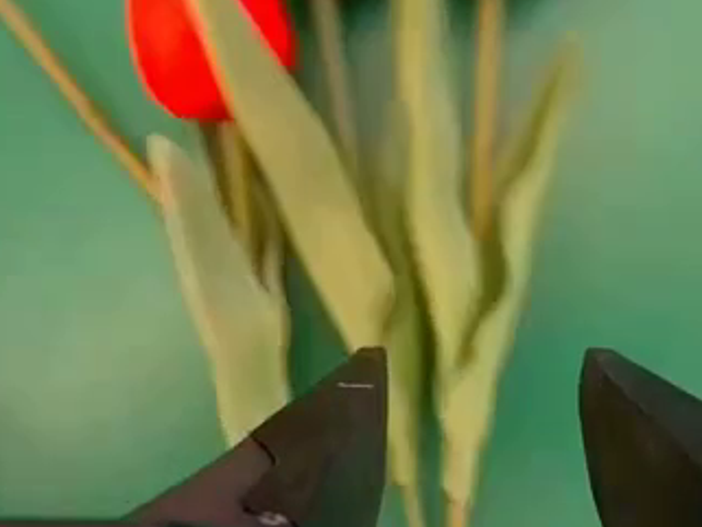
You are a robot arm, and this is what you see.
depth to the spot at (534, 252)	16.5 centimetres
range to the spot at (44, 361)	17.8 centimetres
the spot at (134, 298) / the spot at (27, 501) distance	5.7 centimetres
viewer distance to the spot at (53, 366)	17.8 centimetres
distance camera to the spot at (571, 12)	16.6 centimetres
